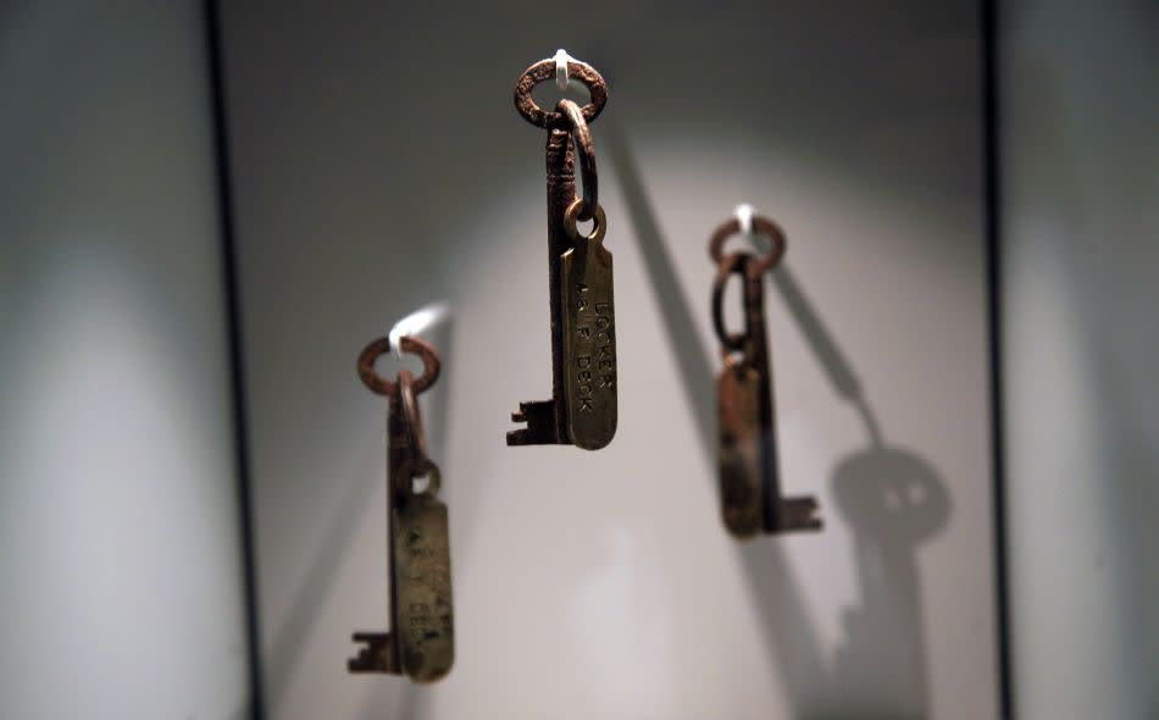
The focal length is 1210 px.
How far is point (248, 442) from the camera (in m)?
0.36
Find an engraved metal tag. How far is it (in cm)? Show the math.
Position in the image: (589, 337)
Opposite edges: (577, 200), (592, 449)
Apparent size = √((592 - 577)² + (449 - 200)²) = 249 px
Physical size ≈ 5.5 cm
Depth = focal length × physical size / apparent size = 1210 × 5.5 / 249 = 26.7 cm
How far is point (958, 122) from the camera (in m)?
0.37
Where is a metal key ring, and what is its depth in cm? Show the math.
Position in the image: (583, 155)
Opposite edges: (570, 100), (591, 219)
Apparent size = √((591 - 570)² + (219 - 100)²) = 121 px
Physical size ≈ 2.6 cm
Depth = focal length × physical size / apparent size = 1210 × 2.6 / 121 = 26.0 cm
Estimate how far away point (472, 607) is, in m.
0.37
